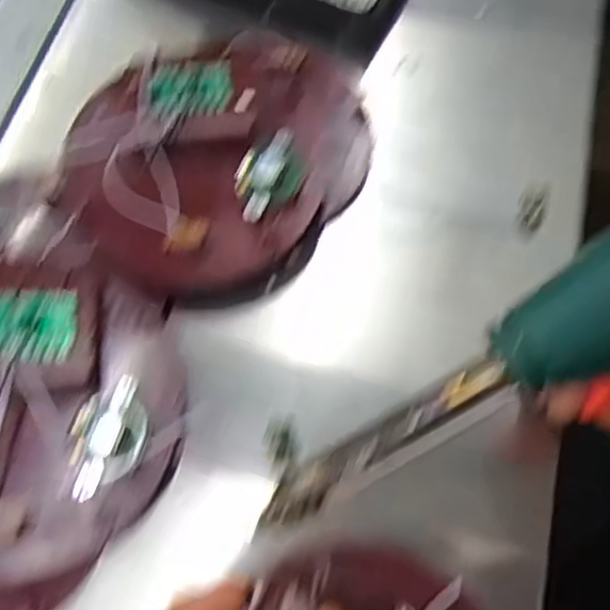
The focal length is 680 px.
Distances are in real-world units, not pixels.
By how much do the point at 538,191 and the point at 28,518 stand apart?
262 millimetres

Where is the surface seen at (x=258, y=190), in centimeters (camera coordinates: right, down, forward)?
(-2.1, -5.1, 29.9)

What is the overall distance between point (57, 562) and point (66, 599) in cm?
2.2

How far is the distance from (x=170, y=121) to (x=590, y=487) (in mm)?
279

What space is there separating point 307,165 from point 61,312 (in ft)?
0.415

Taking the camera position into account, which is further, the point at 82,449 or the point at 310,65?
the point at 310,65

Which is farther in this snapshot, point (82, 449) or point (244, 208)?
point (244, 208)

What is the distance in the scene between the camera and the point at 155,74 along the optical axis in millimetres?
308

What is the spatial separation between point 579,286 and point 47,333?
18.8 cm

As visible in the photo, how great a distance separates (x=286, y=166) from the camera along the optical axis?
0.305 meters

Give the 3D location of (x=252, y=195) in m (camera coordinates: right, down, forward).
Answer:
(-0.023, -0.048, 0.298)

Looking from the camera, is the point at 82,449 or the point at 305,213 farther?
the point at 305,213

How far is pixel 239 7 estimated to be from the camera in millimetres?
393

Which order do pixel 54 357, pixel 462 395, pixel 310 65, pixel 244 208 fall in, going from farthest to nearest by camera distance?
1. pixel 310 65
2. pixel 244 208
3. pixel 54 357
4. pixel 462 395

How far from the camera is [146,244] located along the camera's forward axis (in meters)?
0.294

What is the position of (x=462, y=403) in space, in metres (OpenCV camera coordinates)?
(0.049, 0.031, 0.210)

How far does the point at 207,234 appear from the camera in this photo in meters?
0.292

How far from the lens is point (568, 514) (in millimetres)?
353

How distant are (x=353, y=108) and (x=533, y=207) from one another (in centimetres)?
10.4

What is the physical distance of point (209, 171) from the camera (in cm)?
29.7

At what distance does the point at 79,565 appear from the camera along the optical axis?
254 millimetres

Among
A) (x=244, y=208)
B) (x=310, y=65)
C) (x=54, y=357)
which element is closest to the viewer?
(x=54, y=357)

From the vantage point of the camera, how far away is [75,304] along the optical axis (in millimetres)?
260
